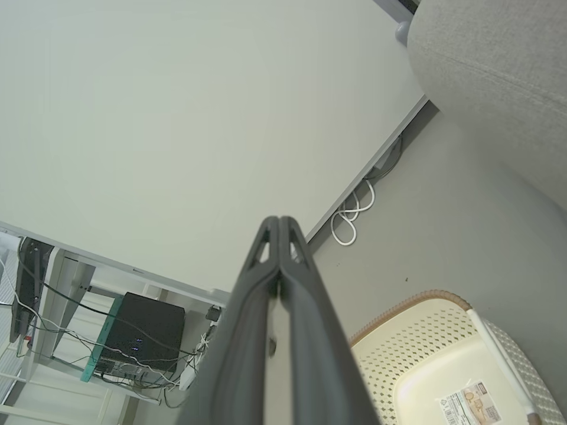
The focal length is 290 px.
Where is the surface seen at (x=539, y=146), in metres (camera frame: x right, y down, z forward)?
(0.197, -0.051, 0.215)

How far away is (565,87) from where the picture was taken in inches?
6.87

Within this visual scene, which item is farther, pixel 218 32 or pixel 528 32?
pixel 218 32

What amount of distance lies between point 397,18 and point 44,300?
1372mm

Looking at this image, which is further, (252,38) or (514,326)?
(252,38)

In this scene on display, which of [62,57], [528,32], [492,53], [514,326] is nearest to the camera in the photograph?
[528,32]

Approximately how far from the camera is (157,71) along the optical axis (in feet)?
2.013

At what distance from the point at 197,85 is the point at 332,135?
13.65 inches

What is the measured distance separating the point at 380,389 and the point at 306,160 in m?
0.543

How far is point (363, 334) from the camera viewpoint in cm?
47.2

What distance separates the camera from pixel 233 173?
2.542ft

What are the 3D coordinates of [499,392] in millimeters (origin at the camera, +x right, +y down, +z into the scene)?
(312, 261, 403)

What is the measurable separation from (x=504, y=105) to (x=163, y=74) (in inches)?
24.67

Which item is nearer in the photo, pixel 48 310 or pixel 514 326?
pixel 514 326

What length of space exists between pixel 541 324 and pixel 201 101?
2.450 ft

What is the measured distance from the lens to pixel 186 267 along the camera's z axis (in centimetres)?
95.6

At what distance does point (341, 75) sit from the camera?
2.174ft

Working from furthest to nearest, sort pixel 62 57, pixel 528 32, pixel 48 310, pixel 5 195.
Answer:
pixel 48 310
pixel 5 195
pixel 62 57
pixel 528 32

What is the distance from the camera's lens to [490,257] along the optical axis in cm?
50.0

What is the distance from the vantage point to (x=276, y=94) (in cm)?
66.9

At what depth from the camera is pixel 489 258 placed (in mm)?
502

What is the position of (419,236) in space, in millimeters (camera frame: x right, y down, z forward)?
(307, 56, 652)

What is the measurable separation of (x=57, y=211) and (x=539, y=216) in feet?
3.600
